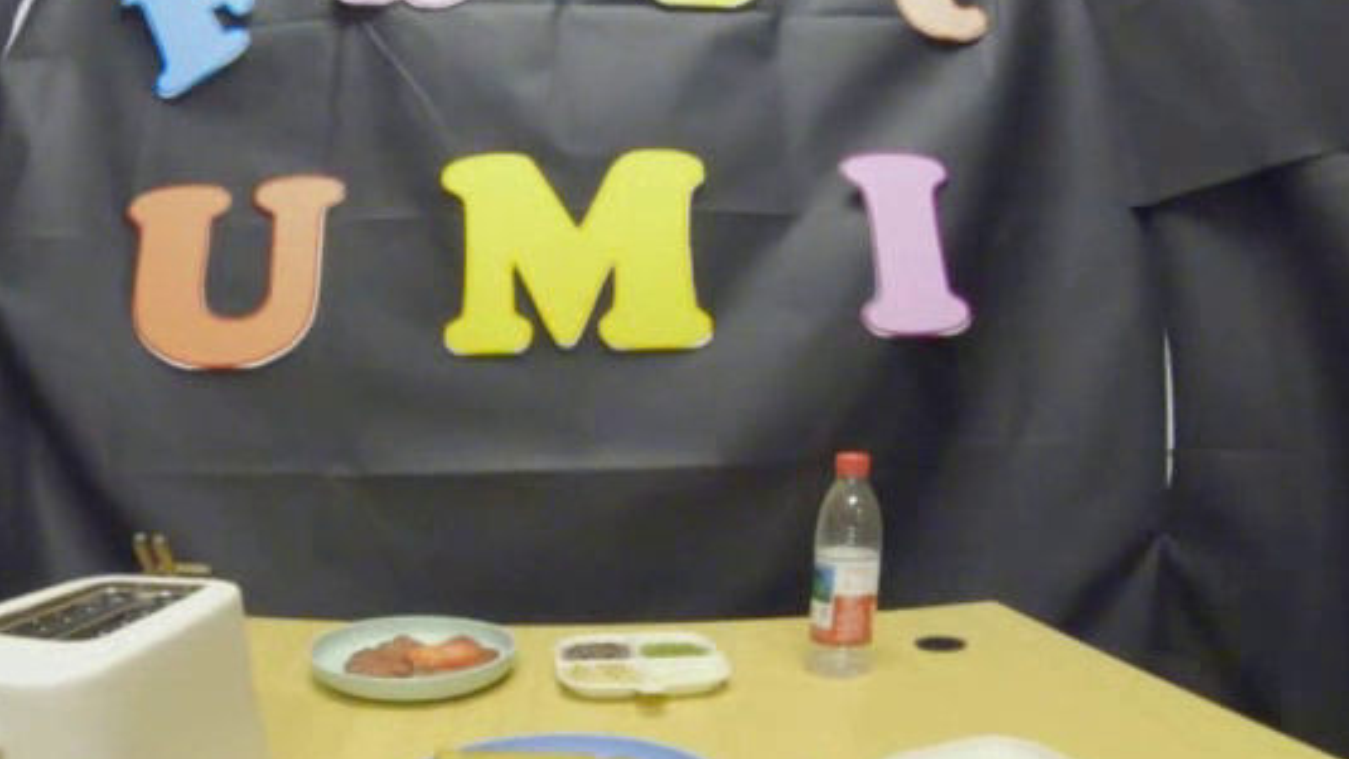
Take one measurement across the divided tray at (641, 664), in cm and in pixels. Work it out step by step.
Real size ≈ 16.2 cm
Opposite edges: (555, 665), (729, 665)
Apparent size = 729 − 555 = 174 px
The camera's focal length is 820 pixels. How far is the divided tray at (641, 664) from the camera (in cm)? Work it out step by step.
Distance from the camera = focal length × real size ÷ apparent size = 820 × 16.2 ÷ 174 = 76.3 cm
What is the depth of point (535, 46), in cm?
105.8
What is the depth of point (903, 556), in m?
1.090
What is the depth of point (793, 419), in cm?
107.1
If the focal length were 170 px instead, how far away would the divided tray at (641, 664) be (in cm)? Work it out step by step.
Distance from the camera = focal length × real size ÷ apparent size = 170 × 16.2 ÷ 174 = 15.8 cm
